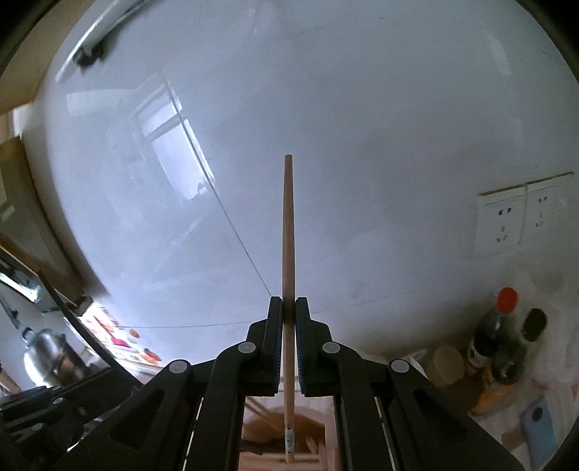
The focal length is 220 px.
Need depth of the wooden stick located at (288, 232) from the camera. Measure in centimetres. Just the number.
12.7
